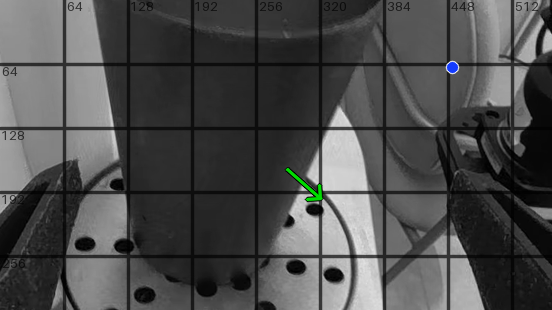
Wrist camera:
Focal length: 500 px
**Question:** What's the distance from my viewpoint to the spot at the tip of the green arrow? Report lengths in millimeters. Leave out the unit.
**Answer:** 232

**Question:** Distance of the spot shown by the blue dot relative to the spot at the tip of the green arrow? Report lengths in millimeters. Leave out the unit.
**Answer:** 512

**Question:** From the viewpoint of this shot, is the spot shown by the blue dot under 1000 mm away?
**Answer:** yes

